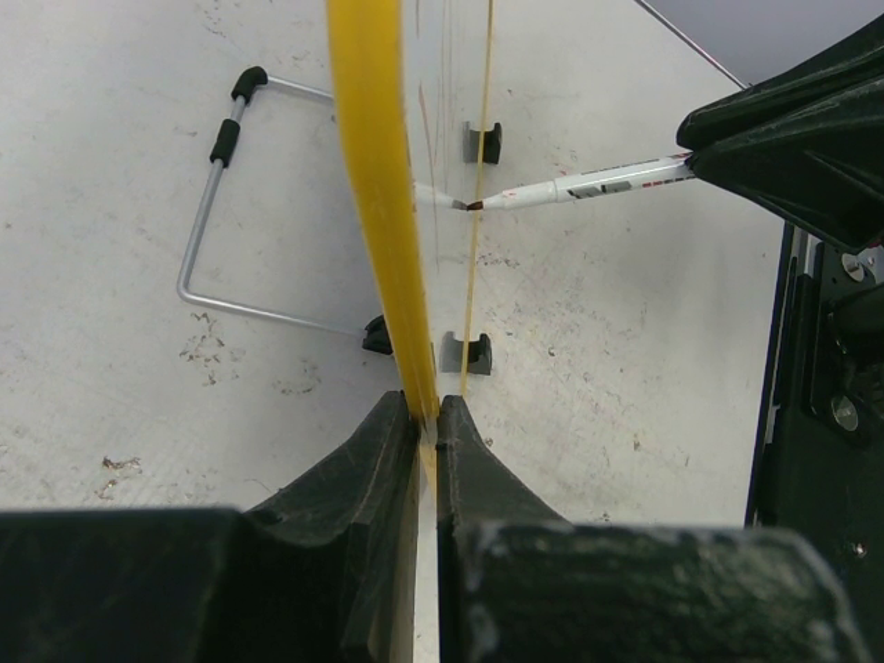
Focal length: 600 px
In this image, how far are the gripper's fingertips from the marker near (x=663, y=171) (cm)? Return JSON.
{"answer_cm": 14.4}
